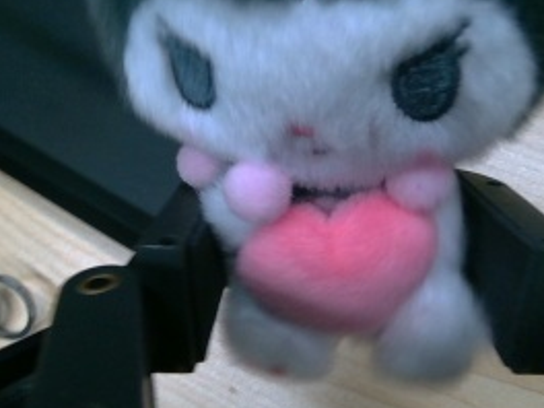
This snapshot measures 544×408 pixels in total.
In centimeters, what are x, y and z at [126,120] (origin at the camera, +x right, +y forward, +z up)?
(-6.5, 20.4, 3.8)

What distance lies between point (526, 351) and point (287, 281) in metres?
0.044

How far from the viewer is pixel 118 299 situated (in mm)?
68

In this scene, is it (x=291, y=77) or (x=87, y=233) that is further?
(x=87, y=233)

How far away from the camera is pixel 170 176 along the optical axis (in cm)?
19.7

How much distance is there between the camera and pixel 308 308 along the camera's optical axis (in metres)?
0.078

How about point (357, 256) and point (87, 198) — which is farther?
point (87, 198)

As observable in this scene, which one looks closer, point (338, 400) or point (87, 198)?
point (338, 400)

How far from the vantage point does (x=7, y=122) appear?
218 mm

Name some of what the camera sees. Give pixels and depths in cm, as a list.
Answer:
- plush toy (330, 134): 6.8 cm

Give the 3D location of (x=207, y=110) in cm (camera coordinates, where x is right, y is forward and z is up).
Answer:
(-1.0, 7.0, 1.5)

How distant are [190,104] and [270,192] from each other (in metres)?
0.019

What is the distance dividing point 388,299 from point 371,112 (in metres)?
0.033

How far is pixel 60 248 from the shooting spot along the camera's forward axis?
8.09 inches

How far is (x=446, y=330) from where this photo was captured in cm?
7.8

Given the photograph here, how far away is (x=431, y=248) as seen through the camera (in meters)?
0.078

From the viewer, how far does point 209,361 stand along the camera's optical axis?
0.605 ft
